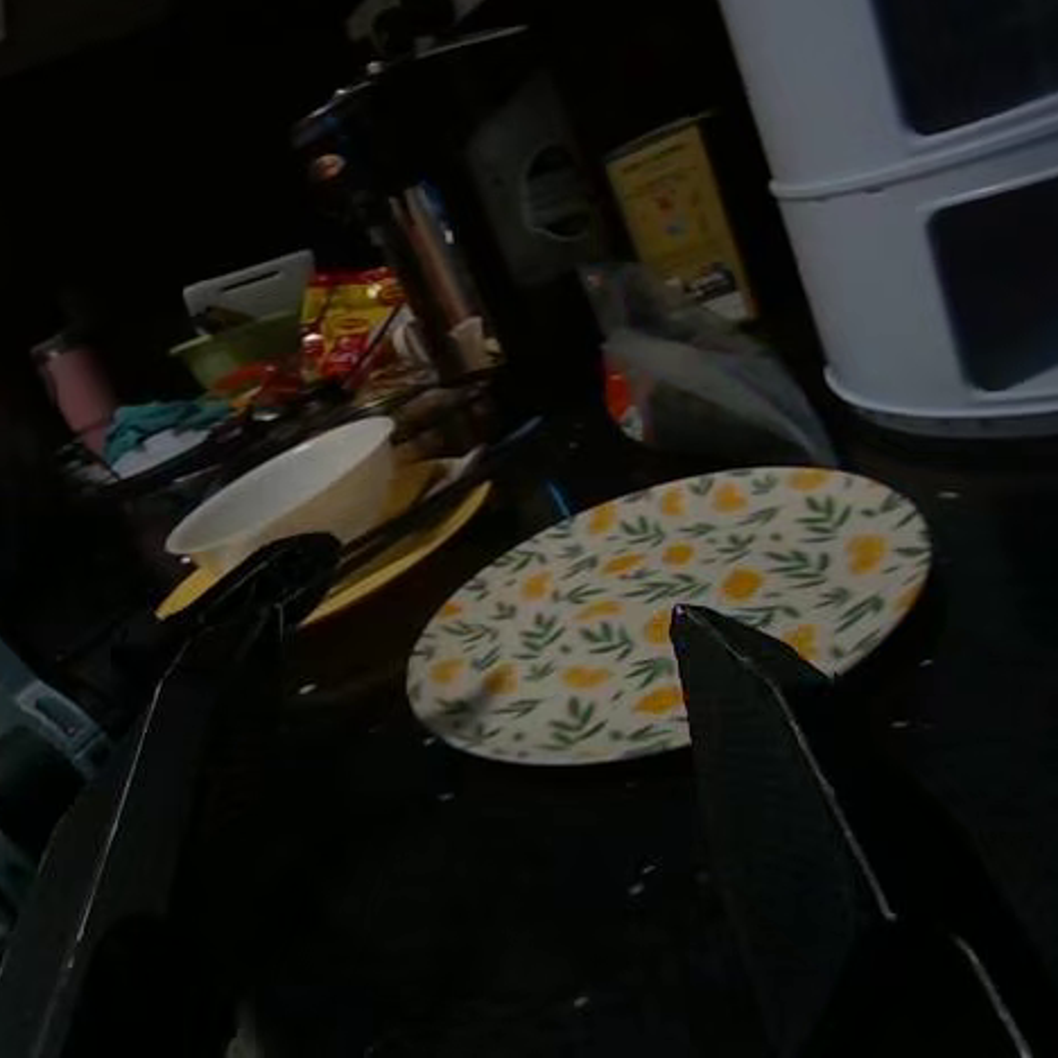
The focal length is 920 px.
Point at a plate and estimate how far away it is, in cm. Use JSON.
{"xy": [543, 663], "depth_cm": 34.8}
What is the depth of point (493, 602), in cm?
40.8
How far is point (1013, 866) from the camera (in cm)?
19.1
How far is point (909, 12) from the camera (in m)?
0.315
